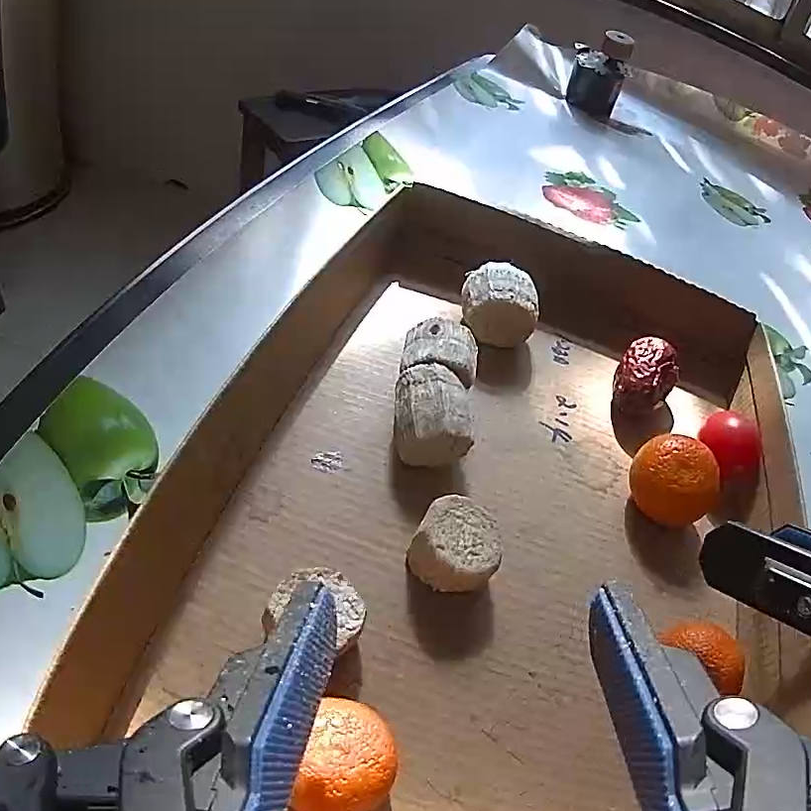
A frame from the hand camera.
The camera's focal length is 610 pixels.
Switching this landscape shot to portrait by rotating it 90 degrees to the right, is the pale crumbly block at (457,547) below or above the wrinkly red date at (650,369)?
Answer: above
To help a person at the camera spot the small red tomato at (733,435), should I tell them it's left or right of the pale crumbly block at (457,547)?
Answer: right
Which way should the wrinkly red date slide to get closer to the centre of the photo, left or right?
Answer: left
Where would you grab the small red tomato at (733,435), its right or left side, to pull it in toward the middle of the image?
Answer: left
